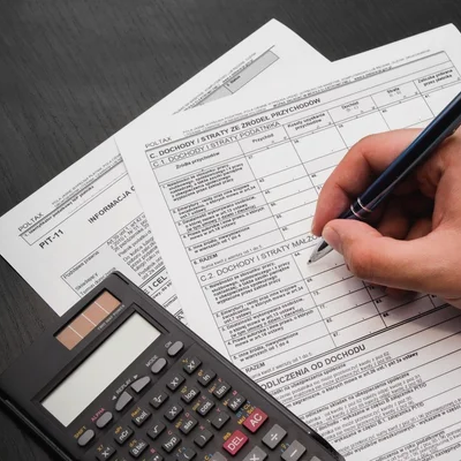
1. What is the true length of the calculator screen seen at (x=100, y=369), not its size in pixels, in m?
0.061
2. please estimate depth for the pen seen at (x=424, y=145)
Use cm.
45.1
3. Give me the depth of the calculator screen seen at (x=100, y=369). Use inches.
17.8
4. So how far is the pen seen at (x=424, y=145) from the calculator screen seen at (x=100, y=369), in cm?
18.0
